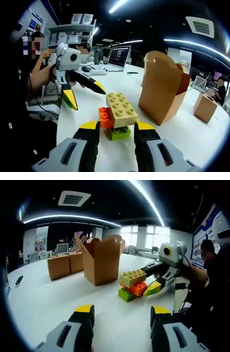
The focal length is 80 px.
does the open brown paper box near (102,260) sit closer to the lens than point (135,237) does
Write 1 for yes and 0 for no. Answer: 1
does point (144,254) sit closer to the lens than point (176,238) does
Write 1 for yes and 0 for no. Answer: 1
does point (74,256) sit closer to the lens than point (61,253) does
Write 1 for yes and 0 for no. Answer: 1
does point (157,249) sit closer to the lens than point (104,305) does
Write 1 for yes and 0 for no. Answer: 0
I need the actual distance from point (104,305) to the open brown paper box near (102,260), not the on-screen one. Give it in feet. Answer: About 0.4 feet.
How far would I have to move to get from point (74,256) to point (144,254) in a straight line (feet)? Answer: About 7.5 feet.
